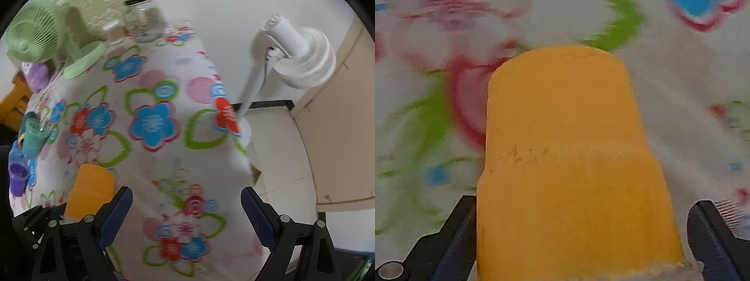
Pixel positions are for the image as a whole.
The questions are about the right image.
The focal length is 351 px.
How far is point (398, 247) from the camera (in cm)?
13.8
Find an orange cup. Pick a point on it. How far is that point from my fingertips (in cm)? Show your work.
Where the fingertips would meet: pixel (582, 201), depth: about 13.1 cm
Orange cup: pixel (575, 180), depth: about 9.2 cm
Ahead = object depth - fingertip depth = 9.2 - 13.1 = -3.9 cm
Right of the fingertips: about -0.2 cm
Down from the fingertips: about -1.6 cm
Distance = sqrt(ahead^2 + right^2 + down^2) = sqrt((-3.9)^2 + (-0.2)^2 + (-1.6)^2) = 4.2 cm
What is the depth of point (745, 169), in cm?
17.6
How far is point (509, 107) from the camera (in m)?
0.106
